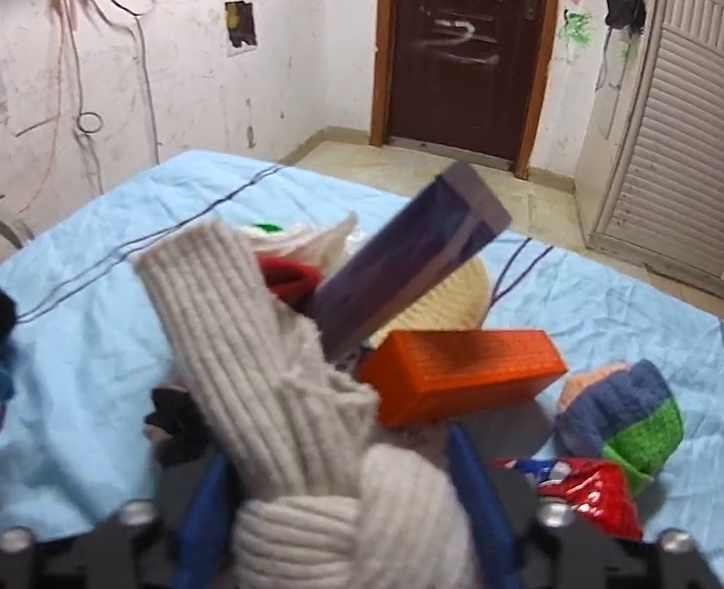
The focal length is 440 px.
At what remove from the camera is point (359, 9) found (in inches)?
77.11

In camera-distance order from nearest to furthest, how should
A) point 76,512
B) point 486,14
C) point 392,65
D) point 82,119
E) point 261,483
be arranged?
point 261,483 → point 76,512 → point 82,119 → point 486,14 → point 392,65

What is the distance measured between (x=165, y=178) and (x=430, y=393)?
0.31 metres

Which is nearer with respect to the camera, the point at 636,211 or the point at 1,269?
the point at 1,269

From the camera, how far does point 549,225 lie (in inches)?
73.92

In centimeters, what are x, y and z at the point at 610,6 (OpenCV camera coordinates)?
(94.4, -111.1, 117.8)

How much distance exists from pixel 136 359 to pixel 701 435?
0.29 meters

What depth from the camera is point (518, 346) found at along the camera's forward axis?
164 mm

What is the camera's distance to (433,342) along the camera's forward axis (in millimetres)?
139

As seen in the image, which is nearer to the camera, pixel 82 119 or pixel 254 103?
pixel 82 119

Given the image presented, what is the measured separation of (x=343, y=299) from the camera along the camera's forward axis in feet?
0.49

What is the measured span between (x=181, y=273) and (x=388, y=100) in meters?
2.42

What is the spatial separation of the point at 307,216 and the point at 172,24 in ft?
4.03

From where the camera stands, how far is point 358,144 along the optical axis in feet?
8.01

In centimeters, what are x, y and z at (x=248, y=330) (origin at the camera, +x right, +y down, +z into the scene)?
(-2.9, 0.9, 11.0)

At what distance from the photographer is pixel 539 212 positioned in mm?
1972

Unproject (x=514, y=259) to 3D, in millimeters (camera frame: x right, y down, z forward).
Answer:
(98, -23, 268)

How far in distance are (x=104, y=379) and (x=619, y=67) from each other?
6.578 feet

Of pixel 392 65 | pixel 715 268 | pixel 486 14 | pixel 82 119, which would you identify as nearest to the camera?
pixel 82 119

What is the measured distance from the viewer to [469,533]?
83 millimetres

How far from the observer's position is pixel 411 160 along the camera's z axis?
7.562 ft

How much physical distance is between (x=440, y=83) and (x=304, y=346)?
239.0cm

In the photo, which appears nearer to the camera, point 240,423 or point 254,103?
point 240,423
